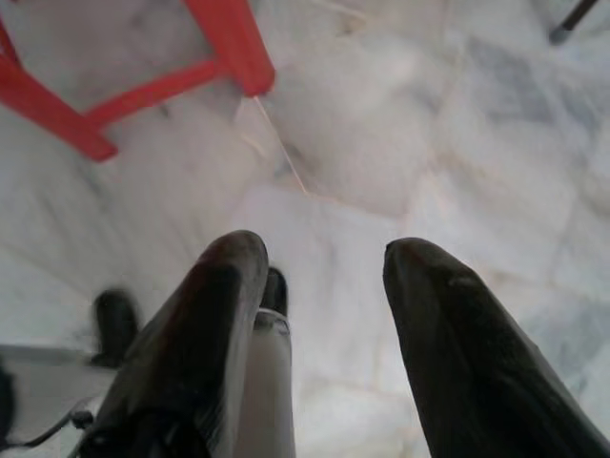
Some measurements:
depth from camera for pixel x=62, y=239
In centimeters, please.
~62.4 cm.
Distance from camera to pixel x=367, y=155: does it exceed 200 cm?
No.
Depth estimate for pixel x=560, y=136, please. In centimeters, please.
~64.9 cm.
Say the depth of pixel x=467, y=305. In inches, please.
~2.5 in.
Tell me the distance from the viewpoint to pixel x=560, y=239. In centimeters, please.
~65.3 cm.
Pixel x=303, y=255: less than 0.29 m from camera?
No.
